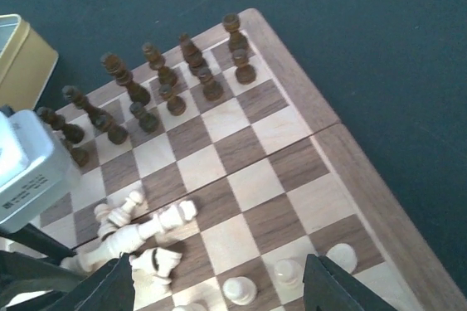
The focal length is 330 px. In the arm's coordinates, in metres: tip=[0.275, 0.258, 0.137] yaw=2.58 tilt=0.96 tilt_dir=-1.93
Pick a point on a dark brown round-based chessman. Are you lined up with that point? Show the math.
Dark brown round-based chessman: at (176, 106)
Going straight down, the gripper lands at: (269, 301)
Offset right in the image: about -0.059 m
Offset up in the image: about 0.141 m
Image right, in the arm's axes = (cos(yaw), sin(yaw)) = (cos(2.58), sin(2.58)) = (-0.846, 0.533)
Image up, in the arm's axes = (-sin(yaw), cos(yaw)) = (-0.533, -0.846)
Move = offset right * image right + offset up * image up = -0.059 * (-0.846, 0.533) + 0.141 * (-0.533, -0.846) = (-0.025, -0.151) m
Target = tip + move = (0.275, 0.258) + (-0.025, -0.151) = (0.250, 0.107) m
Length of the move = sqrt((-0.025)^2 + (-0.151)^2) = 0.153 m
Lined up (within 0.02 m)? 0.153 >= 0.02, so no
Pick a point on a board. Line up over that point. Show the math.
Board: at (281, 183)
Going straight down, the gripper lands at: (269, 301)
Offset right in the image: about 0.014 m
Offset up in the image: about 0.070 m
Image right, in the arm's axes = (cos(yaw), sin(yaw)) = (cos(2.58), sin(2.58)) = (-0.846, 0.533)
Image up, in the arm's axes = (-sin(yaw), cos(yaw)) = (-0.533, -0.846)
Move = offset right * image right + offset up * image up = 0.014 * (-0.846, 0.533) + 0.070 * (-0.533, -0.846) = (-0.049, -0.052) m
Target = tip + move = (0.275, 0.258) + (-0.049, -0.052) = (0.226, 0.206) m
Length of the move = sqrt((-0.049)^2 + (-0.052)^2) = 0.071 m
Lined up to begin with (within 0.02 m)? 0.071 >= 0.02, so no
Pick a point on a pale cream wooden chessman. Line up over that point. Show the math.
Pale cream wooden chessman: at (126, 240)
Going straight down, the gripper lands at: (269, 301)
Offset right in the image: about -0.086 m
Offset up in the image: about 0.037 m
Image right, in the arm's axes = (cos(yaw), sin(yaw)) = (cos(2.58), sin(2.58)) = (-0.846, 0.533)
Image up, in the arm's axes = (-sin(yaw), cos(yaw)) = (-0.533, -0.846)
Move = offset right * image right + offset up * image up = -0.086 * (-0.846, 0.533) + 0.037 * (-0.533, -0.846) = (0.053, -0.077) m
Target = tip + move = (0.275, 0.258) + (0.053, -0.077) = (0.328, 0.181) m
Length of the move = sqrt(0.053^2 + (-0.077)^2) = 0.093 m
Lined up to begin with (within 0.02 m)? 0.093 >= 0.02, so no
